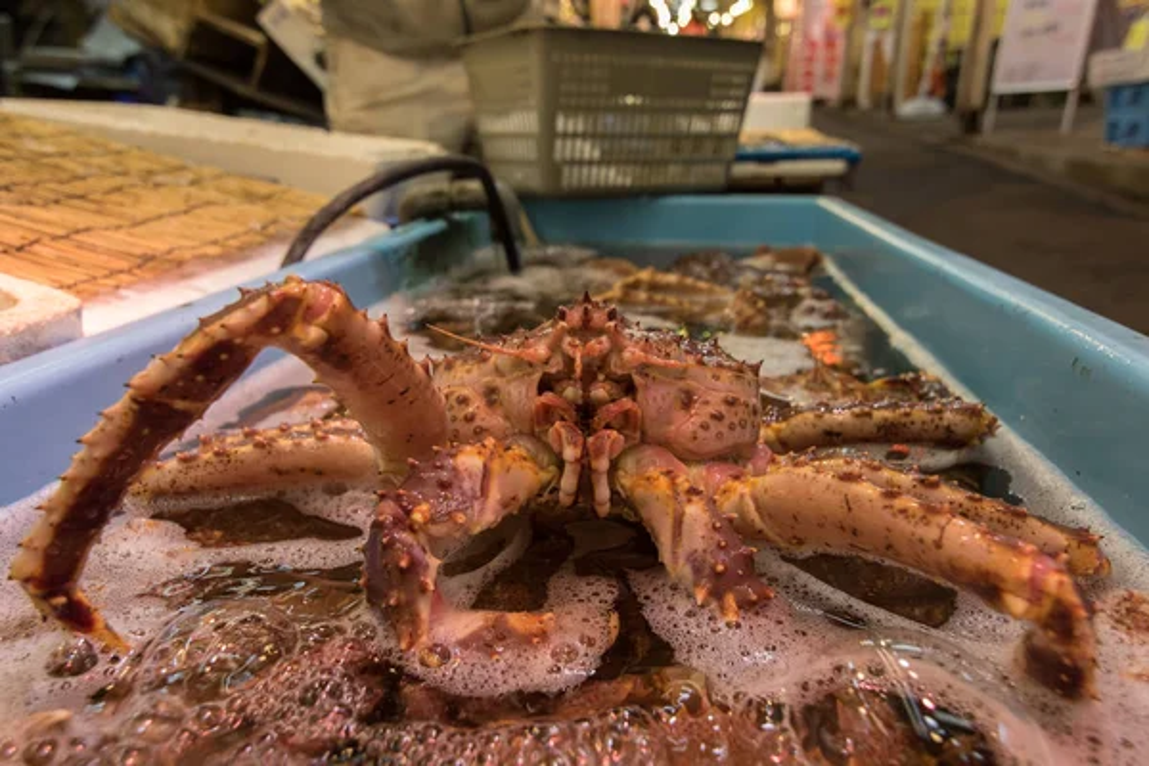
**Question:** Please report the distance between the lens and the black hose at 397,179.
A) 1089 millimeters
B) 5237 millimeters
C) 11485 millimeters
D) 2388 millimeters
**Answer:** A

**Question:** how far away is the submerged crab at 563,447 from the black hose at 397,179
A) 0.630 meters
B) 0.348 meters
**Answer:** A

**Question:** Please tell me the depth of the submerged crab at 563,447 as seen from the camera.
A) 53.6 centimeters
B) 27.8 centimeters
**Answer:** A

